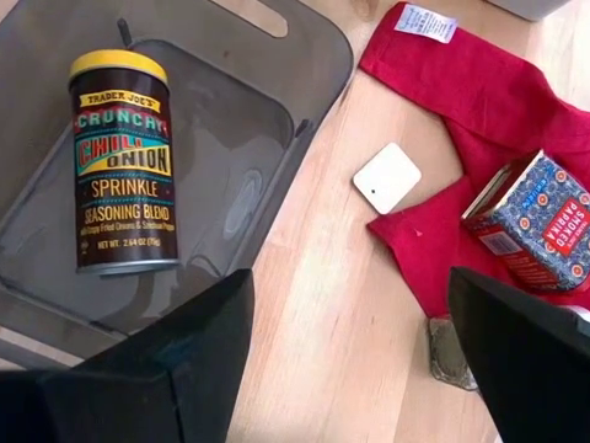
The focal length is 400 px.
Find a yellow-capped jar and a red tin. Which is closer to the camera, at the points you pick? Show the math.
Yellow-capped jar: at (122, 160), depth ≈ 19.0 cm
Red tin: at (545, 222), depth ≈ 26.1 cm
Compare the depths: 19.0 < 26.1
Closer: yellow-capped jar
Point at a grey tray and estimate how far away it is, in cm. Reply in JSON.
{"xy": [285, 49], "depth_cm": 29.1}
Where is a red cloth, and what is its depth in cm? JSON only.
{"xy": [495, 111], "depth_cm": 31.2}
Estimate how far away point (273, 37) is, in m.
0.291
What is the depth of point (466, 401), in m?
0.273
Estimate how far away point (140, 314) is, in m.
0.229
